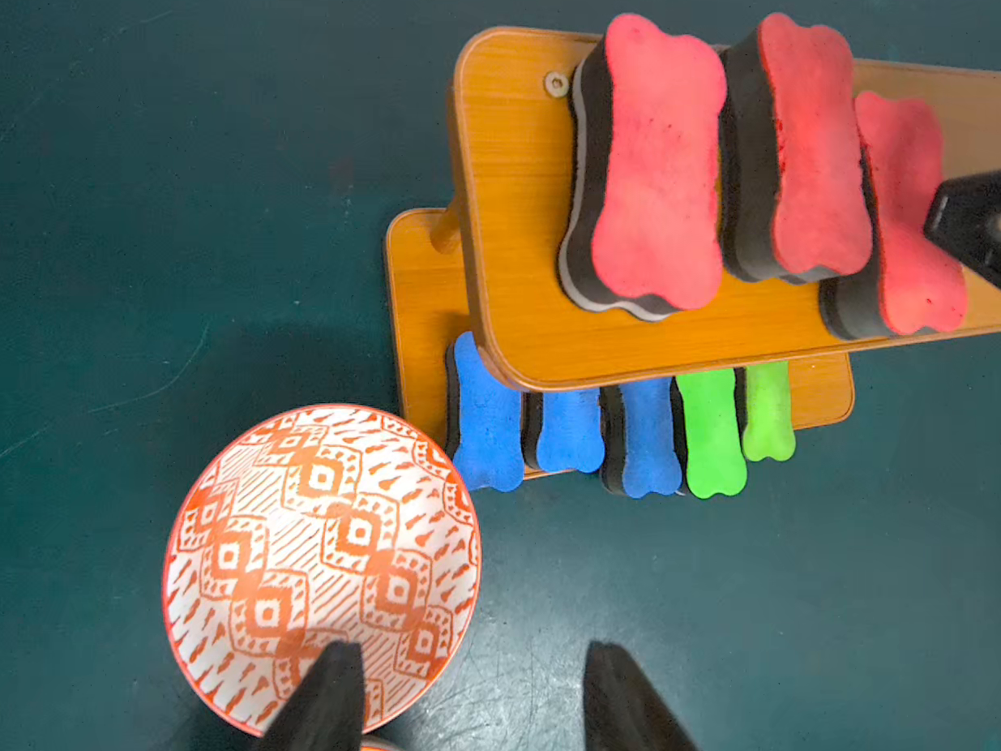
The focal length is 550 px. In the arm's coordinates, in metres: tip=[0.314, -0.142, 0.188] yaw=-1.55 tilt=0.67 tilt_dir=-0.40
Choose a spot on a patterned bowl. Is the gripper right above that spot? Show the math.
Patterned bowl: pixel (324, 537)
Where the gripper would land: (367, 537)
Offset right in the picture ≈ -0.019 m
Offset up in the picture ≈ 0.001 m
Picture right, in the arm's axes = (cos(yaw), sin(yaw)) = (cos(-1.55), sin(-1.55)) = (0.021, -1.000)
Picture up, in the arm's axes = (-sin(yaw), cos(yaw)) = (1.000, 0.021)
Move = offset right × picture right + offset up × picture up = -0.019 × (0.021, -1.000) + 0.001 × (1.000, 0.021) = (0.001, 0.019) m
Target = tip + move = (0.314, -0.142) + (0.001, 0.019) = (0.315, -0.123) m
Distance to move = √(0.001² + 0.019²) = 0.019 m
Lined up (within 0.02 m)? 0.019 < 0.02, so yes
